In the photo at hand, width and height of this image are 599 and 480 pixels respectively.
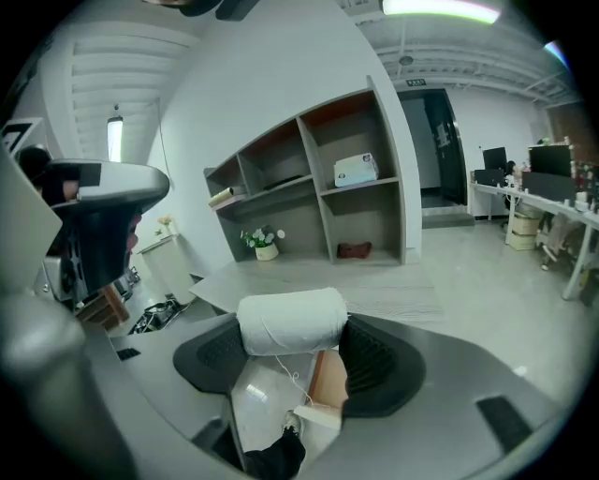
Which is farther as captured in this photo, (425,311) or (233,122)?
(233,122)

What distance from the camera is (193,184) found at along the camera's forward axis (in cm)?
93.1

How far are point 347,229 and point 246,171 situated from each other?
0.488m

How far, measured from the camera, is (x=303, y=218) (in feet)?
2.058

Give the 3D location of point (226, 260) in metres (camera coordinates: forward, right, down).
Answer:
(1.080, -0.594, 0.143)

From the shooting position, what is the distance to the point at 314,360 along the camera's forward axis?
27.9 cm

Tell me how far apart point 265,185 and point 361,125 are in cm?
47.5

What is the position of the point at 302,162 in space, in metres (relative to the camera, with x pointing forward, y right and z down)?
(0.527, 0.012, -0.322)

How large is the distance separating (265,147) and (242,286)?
588 millimetres

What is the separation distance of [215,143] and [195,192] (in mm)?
476

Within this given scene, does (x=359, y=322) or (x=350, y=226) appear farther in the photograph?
(x=350, y=226)

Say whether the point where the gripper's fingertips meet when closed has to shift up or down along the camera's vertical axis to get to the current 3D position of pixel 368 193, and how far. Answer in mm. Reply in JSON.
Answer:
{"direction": "up", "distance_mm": 229}

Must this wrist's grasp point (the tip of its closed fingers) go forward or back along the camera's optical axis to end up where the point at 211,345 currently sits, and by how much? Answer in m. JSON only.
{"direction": "back", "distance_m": 0.058}

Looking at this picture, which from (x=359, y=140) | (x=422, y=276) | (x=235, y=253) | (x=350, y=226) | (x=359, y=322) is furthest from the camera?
(x=235, y=253)

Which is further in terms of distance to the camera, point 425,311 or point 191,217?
point 191,217

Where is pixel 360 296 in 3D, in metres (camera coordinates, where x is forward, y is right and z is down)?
(0.327, 0.153, 0.135)

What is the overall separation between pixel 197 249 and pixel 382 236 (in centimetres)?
161.1

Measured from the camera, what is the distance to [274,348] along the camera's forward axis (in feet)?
0.233

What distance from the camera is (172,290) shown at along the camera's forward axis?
1200 millimetres

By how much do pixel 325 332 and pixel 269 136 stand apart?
1.958 ft

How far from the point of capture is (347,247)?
0.544 meters

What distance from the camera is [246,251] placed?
0.854m

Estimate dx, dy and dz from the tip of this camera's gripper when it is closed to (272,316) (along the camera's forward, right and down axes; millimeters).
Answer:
(-32, -8, -11)

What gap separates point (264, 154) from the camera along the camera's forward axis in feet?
1.907

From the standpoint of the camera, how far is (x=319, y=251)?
2.140 feet

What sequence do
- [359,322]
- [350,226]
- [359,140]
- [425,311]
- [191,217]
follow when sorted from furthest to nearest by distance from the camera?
[191,217] > [350,226] > [359,140] > [425,311] > [359,322]

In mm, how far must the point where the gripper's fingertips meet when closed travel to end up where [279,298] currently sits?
30
